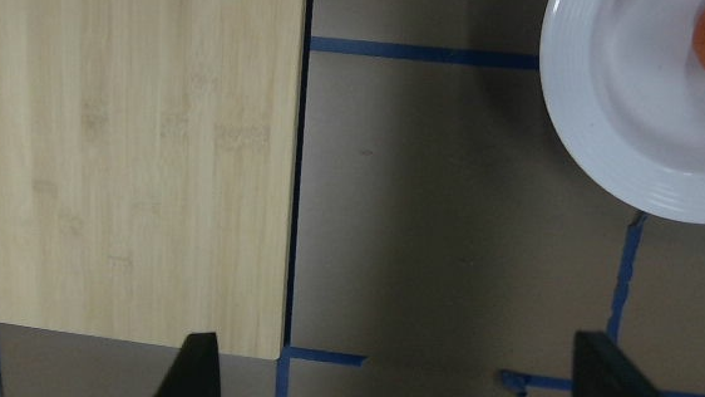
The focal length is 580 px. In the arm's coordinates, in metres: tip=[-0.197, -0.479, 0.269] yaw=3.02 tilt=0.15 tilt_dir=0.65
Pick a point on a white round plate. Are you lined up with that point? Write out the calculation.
White round plate: at (645, 119)
Spot straight below the gripper: (401, 142)
Offset right in the picture ≈ 0.160 m
Offset up in the picture ≈ 0.020 m
Picture right, in the arm's axes = (cos(yaw), sin(yaw)) = (cos(3.02), sin(3.02)) = (-0.993, 0.121)
Picture up, in the arm's axes = (-sin(yaw), cos(yaw)) = (-0.121, -0.993)
Move = offset right × picture right + offset up × picture up = 0.160 × (-0.993, 0.121) + 0.020 × (-0.121, -0.993) = (-0.161, -0.001) m
Target = tip + move = (-0.197, -0.479) + (-0.161, -0.001) = (-0.358, -0.480) m
Distance to move = √((-0.161)² + (-0.001)²) = 0.161 m
Lined up (within 0.02 m)? 0.161 ≥ 0.02, so no
